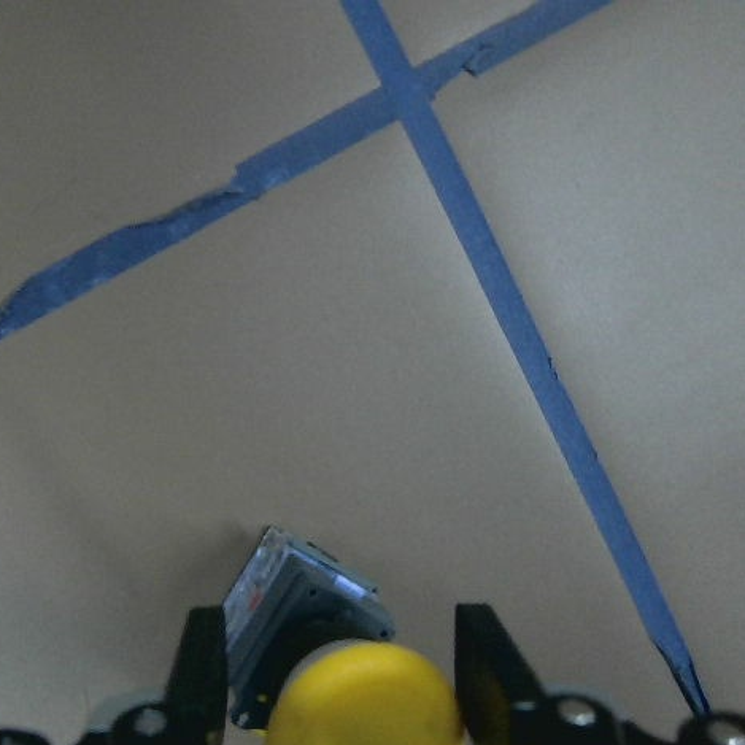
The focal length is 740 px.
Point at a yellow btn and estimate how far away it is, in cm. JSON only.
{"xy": [364, 709], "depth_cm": 13.4}
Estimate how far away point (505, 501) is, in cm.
22.1
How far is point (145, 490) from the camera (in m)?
0.197
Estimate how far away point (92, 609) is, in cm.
19.7
